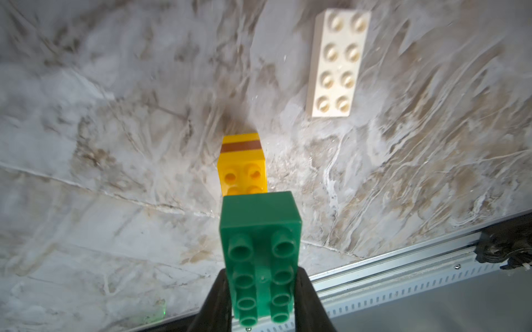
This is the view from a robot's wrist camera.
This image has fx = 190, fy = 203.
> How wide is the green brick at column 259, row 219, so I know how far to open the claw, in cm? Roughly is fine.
Close to 3 centimetres.
